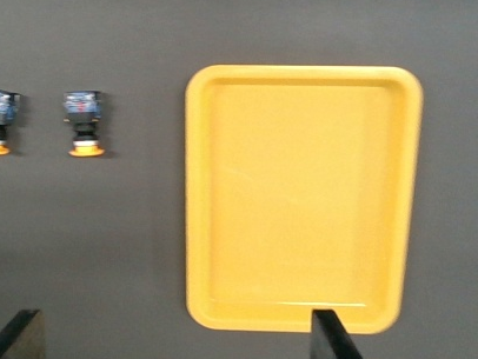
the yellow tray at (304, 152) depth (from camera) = 22.0 inches
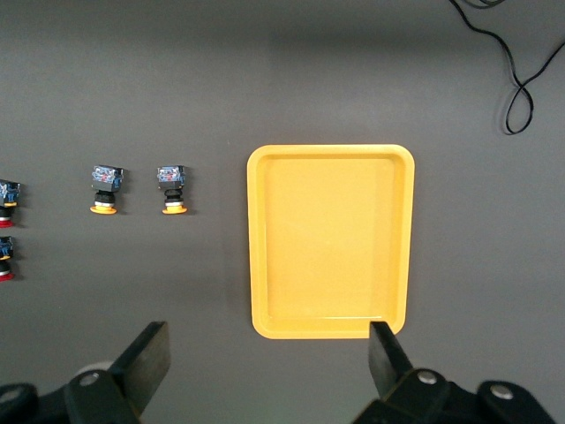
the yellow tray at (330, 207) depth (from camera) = 22.8 inches
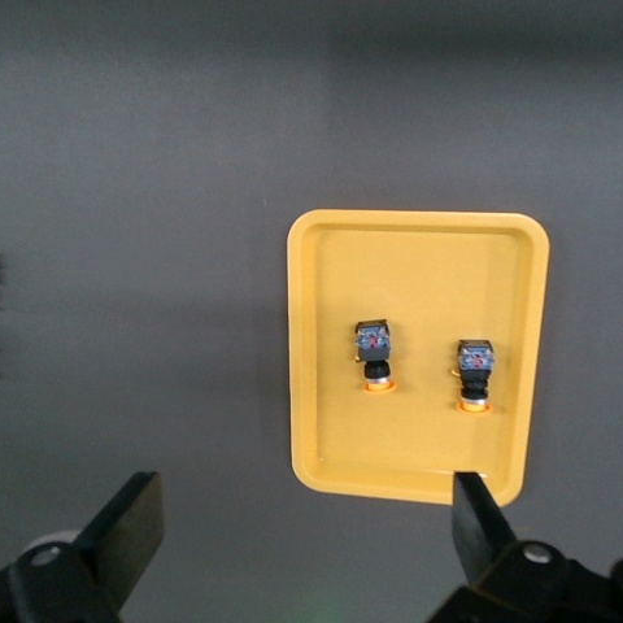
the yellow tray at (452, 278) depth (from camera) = 21.4 inches
